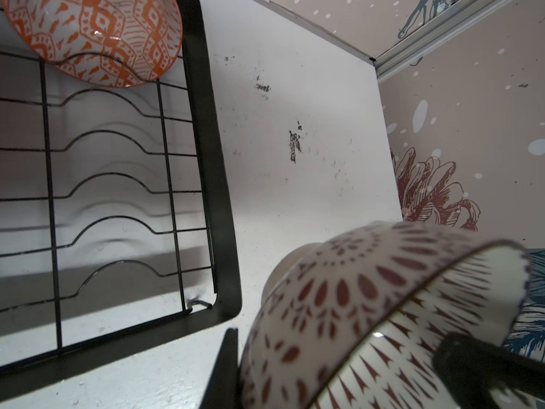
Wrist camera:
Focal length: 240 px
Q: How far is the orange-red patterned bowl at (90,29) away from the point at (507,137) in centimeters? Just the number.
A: 63.4
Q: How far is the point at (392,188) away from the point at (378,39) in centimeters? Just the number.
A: 31.8
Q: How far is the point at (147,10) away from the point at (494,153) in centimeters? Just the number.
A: 58.7
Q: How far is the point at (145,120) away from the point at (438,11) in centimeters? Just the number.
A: 60.9
